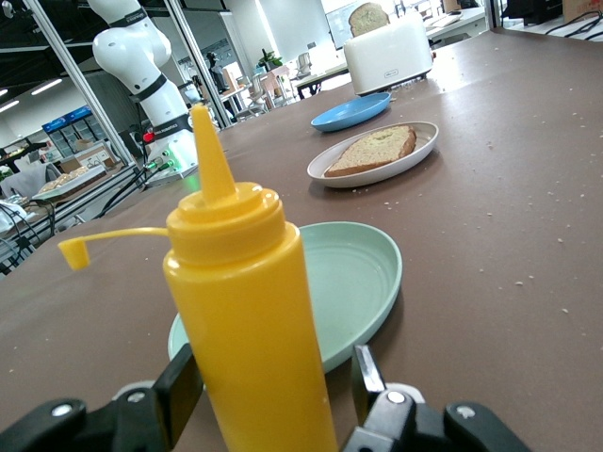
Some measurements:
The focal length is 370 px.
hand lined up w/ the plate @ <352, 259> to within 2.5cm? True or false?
False
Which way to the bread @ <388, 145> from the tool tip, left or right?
Right
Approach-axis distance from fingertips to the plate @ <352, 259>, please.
16.6cm
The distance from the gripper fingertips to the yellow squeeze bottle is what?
7.9cm
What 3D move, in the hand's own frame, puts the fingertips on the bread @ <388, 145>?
Right 13.8cm, up 13.6cm and forward 38.7cm
